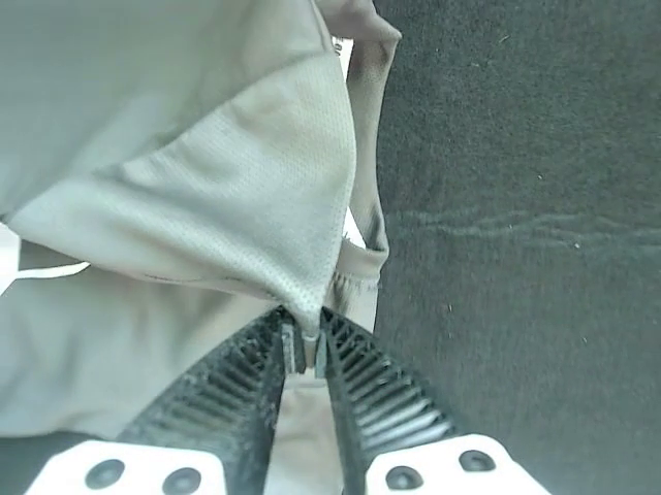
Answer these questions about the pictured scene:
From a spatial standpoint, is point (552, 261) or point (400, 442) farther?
point (552, 261)

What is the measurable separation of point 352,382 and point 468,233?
0.515 ft

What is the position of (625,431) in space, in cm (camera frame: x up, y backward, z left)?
(-10.0, -25.3, -15.4)

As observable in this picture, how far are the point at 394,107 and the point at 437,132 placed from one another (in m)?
0.02

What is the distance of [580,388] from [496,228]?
100mm

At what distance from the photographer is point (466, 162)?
8.53 inches

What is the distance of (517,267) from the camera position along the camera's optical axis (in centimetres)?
22.9

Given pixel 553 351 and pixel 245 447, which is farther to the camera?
pixel 553 351

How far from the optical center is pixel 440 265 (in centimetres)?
22.7

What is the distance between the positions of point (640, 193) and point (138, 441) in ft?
0.78

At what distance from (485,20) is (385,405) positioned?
186mm

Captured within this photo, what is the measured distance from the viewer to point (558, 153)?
217 millimetres

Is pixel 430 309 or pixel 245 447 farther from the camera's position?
pixel 430 309

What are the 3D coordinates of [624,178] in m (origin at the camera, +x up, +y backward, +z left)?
(0.033, -0.221, -0.133)

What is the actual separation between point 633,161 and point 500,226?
0.07m

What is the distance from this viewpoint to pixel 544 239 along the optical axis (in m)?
0.23

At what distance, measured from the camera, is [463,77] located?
0.21m

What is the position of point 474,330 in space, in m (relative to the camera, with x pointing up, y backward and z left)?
(-0.042, -0.236, -0.067)

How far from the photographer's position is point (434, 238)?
224 mm

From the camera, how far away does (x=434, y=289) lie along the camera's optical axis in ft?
0.76

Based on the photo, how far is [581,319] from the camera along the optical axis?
0.24m
